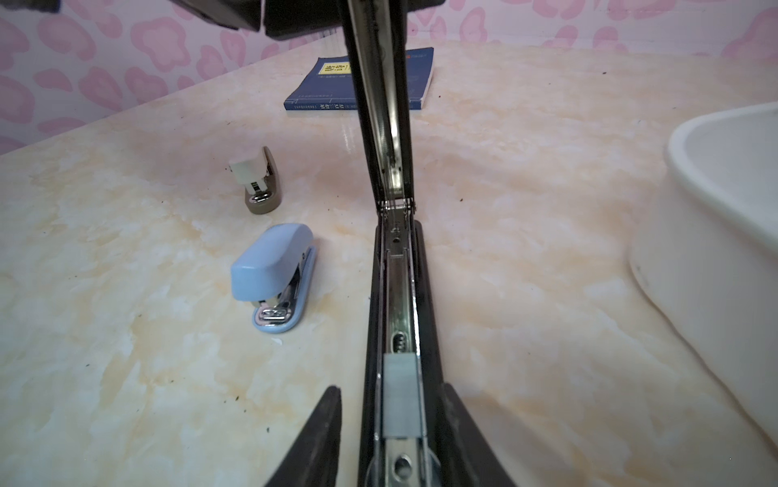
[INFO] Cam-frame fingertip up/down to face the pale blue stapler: Up.
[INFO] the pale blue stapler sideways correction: Left by 5.4 cm.
